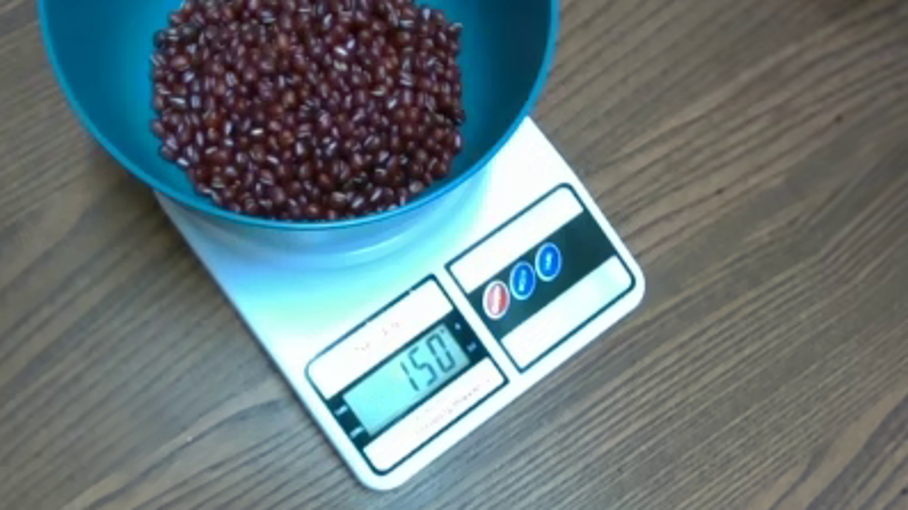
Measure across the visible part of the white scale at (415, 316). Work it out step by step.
Actual size ≈ 15.0 cm
Edges: (268, 350), (553, 147)
Apparent size = √((553 - 268)² + (350 - 147)²) = 350 px
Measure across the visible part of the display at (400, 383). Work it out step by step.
Actual size ≈ 5.0 cm
Edges: (357, 415), (455, 344)
Apparent size = √((455 - 357)² + (415 - 344)²) = 121 px
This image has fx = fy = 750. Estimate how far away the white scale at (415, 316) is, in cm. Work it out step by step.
Distance from the camera = focal length · actual size / apparent size = 750 · 15.0 / 350 = 32.1 cm
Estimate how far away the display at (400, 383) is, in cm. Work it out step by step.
Distance from the camera = focal length · actual size / apparent size = 750 · 5.0 / 121 = 31.0 cm
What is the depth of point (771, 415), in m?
0.33
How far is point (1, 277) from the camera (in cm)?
31.5
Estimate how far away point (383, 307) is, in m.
0.30
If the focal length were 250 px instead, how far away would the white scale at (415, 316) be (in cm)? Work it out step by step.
Distance from the camera = focal length · actual size / apparent size = 250 · 15.0 / 350 = 10.7 cm
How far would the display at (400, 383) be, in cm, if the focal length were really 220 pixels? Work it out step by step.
Distance from the camera = focal length · actual size / apparent size = 220 · 5.0 / 121 = 9.1 cm
